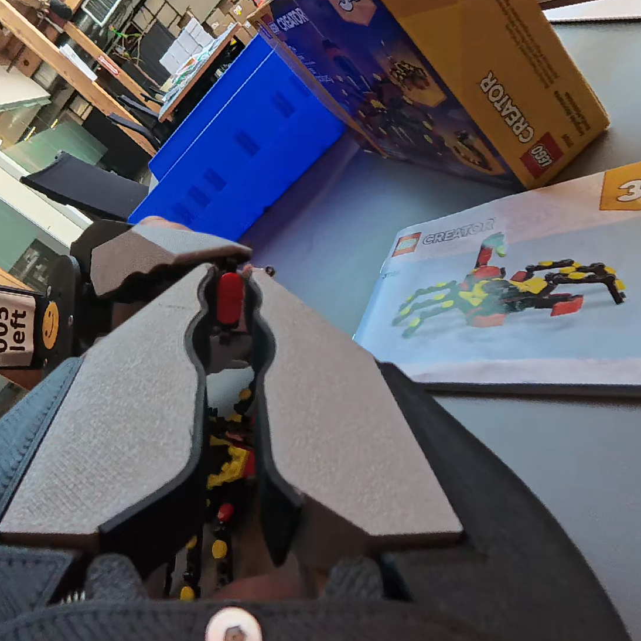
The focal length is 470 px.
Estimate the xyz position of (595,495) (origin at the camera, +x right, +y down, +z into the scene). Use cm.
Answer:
(7.6, 5.1, 15.6)

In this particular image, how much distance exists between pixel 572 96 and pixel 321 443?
8.56 inches

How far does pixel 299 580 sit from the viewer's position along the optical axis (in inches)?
7.80

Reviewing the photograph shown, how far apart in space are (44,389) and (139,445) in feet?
0.079

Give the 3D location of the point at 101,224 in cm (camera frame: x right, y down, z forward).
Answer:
(-10.4, -4.5, 20.4)

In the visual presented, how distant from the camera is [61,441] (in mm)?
71

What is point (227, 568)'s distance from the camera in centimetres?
21.5

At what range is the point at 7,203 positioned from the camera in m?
4.078

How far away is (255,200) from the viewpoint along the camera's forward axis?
0.476m

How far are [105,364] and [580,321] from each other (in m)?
0.166

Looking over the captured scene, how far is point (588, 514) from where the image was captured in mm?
154

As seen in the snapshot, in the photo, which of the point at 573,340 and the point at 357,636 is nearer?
the point at 357,636

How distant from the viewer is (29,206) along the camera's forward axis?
439.6 centimetres

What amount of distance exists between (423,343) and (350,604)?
179 mm

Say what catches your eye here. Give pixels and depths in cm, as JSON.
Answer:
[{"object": "instruction booklet", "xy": [552, 288], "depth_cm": 20.6}]

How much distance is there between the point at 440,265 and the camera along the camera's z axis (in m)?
0.253
